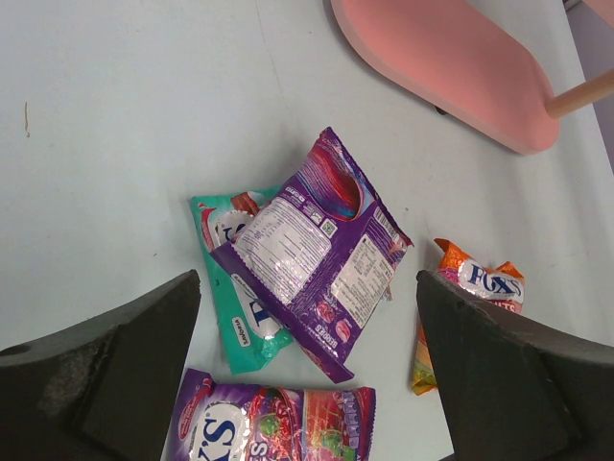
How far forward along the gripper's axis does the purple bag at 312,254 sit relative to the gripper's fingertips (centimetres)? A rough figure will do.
8 cm
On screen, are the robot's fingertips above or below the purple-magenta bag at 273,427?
above
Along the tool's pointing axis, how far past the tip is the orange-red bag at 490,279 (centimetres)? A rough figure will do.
13 cm
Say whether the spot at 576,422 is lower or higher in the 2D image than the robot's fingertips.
lower
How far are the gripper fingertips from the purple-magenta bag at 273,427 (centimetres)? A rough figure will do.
15 cm
